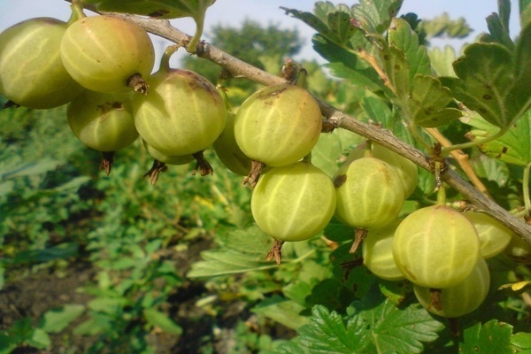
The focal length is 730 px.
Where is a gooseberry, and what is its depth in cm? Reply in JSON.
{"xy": [179, 111], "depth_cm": 14.6}
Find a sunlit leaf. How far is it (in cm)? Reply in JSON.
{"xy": [409, 48], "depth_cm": 17.2}
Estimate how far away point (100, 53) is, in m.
0.14
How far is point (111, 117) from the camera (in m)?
0.16
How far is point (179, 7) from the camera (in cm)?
14.7
